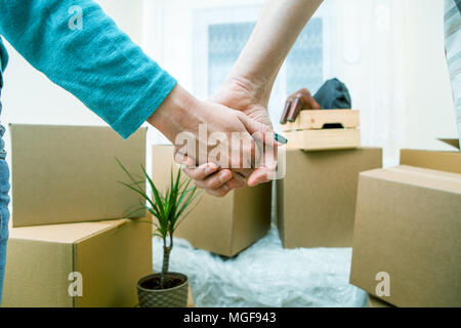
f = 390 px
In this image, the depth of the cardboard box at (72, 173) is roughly 1187 millimeters.
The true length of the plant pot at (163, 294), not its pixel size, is 147 millimeters.
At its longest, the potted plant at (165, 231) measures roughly 432 millimeters.
